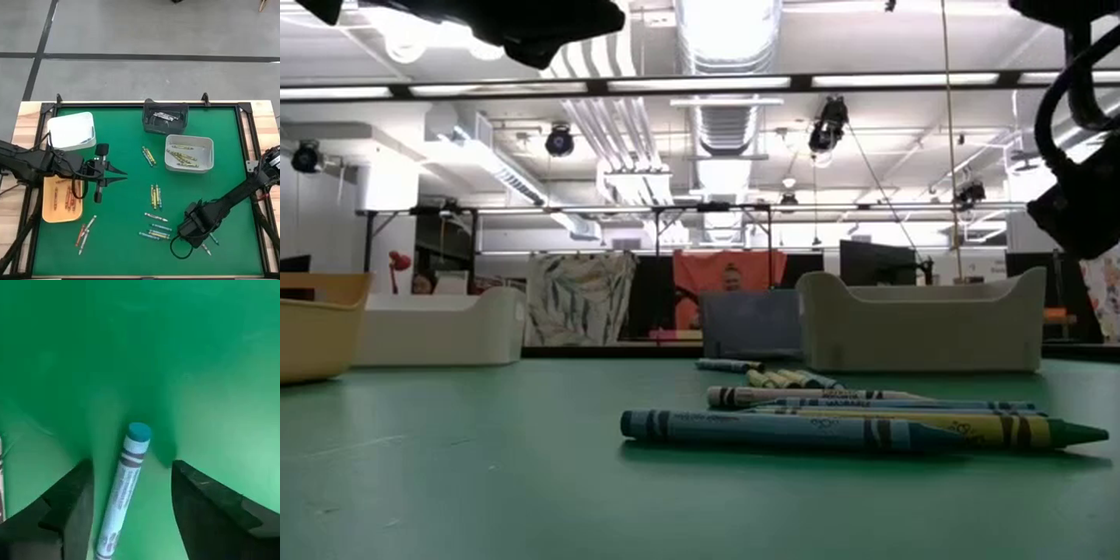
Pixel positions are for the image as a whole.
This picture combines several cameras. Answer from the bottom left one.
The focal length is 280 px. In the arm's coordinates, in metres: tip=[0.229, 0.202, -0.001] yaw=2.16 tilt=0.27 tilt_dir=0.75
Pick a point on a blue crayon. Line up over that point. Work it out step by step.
Blue crayon: at (122, 486)
Spot straight below the gripper: (138, 475)
Offset right in the picture ≈ -0.007 m
Offset up in the picture ≈ 0.001 m
Picture right, in the arm's axes = (cos(yaw), sin(yaw)) = (cos(2.16), sin(2.16)) = (-0.556, 0.831)
Picture up, in the arm's axes = (-sin(yaw), cos(yaw)) = (-0.831, -0.556)
Move = offset right · picture right + offset up · picture up = -0.007 · (-0.556, 0.831) + 0.001 · (-0.831, -0.556) = (0.003, -0.006) m
New position = tip + move = (0.229, 0.202) + (0.003, -0.006) = (0.232, 0.196) m
Length of the move = √(0.003² + (-0.006)²) = 0.007 m
Lined up before the move (within 0.02 m)? 0.007 < 0.02, so yes
